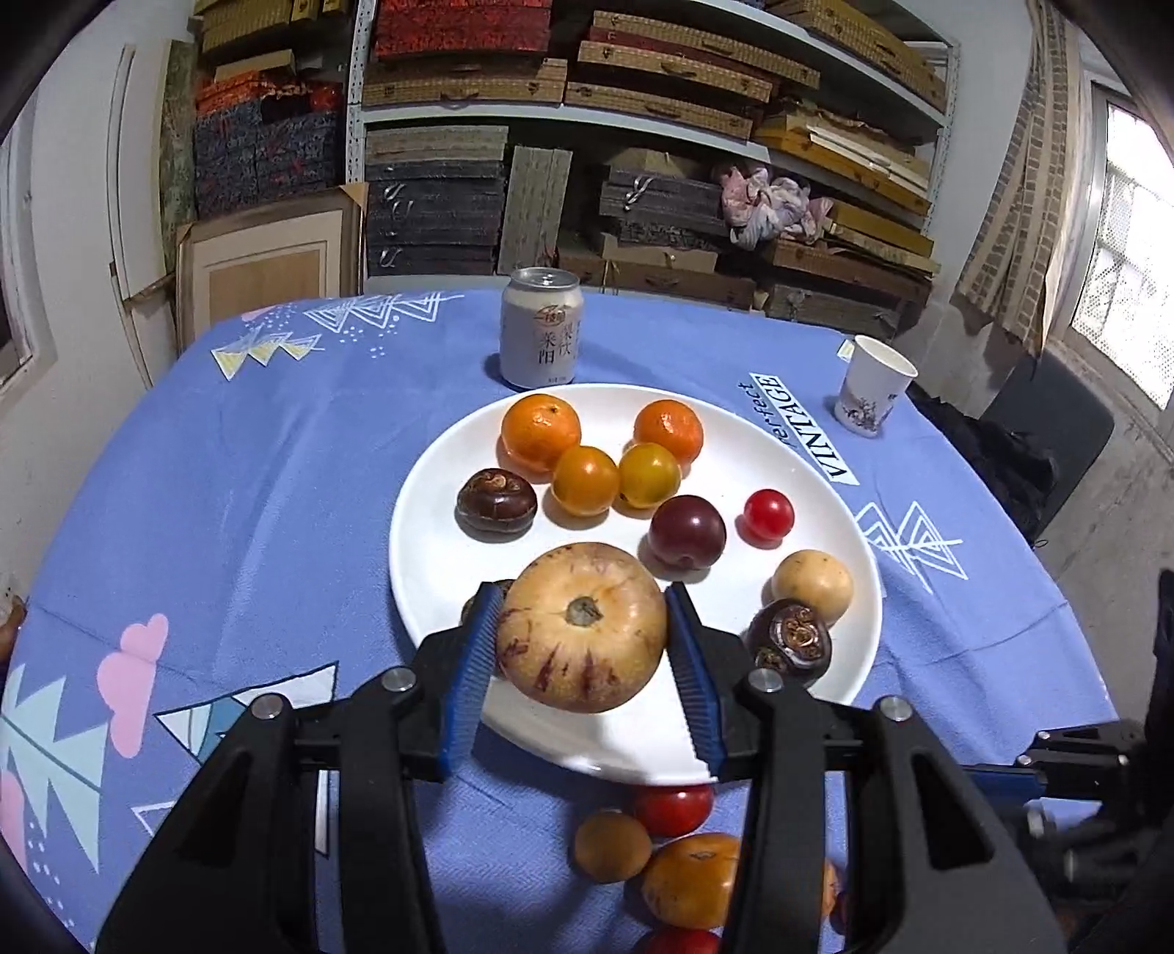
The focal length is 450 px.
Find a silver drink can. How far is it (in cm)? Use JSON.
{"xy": [540, 299], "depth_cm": 31.4}
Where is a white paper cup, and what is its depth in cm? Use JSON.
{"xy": [878, 376], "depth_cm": 34.9}
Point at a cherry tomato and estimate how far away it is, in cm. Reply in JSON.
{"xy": [670, 813], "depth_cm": 12.9}
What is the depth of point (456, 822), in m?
0.135
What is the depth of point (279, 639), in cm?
17.7
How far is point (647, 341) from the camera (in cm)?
45.7
